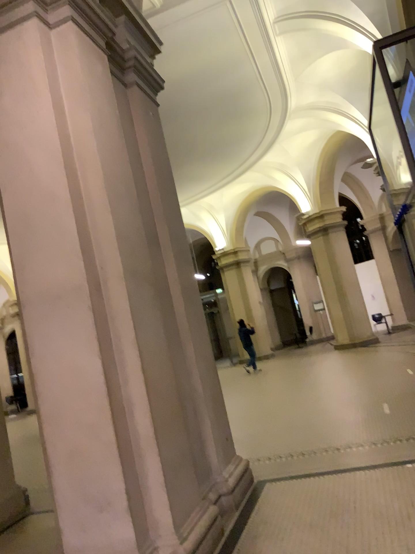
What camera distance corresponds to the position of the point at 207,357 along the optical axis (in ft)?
14.5

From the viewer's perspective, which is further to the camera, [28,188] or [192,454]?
[192,454]

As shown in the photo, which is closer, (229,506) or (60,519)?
(60,519)

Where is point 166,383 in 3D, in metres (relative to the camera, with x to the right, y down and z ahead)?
(-0.29, 0.81, 3.36)

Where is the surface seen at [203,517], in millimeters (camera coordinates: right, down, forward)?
(-22, 1672, 3137)

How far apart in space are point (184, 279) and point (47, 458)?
1.90m

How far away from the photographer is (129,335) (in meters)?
3.10

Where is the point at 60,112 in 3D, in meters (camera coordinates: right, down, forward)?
(-1.03, -1.11, 3.25)

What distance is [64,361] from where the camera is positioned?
10.0ft

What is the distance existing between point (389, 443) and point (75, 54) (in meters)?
4.56

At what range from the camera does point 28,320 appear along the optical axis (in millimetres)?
3158

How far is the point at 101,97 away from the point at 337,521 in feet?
11.7

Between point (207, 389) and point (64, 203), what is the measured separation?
2.15m

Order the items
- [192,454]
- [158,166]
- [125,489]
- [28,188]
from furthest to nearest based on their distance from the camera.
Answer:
[158,166], [192,454], [28,188], [125,489]

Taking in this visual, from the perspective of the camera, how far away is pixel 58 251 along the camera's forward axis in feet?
10.3

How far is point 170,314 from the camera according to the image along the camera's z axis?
3.92 m

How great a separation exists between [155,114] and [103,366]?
2.85 metres

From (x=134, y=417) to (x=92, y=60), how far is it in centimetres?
266

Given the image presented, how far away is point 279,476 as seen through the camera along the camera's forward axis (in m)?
4.39

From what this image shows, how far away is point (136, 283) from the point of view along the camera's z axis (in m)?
3.27

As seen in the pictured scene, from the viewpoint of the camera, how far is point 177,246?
4375 mm

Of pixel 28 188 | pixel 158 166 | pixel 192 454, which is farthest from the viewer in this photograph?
pixel 158 166

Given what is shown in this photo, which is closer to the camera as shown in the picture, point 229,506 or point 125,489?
point 125,489
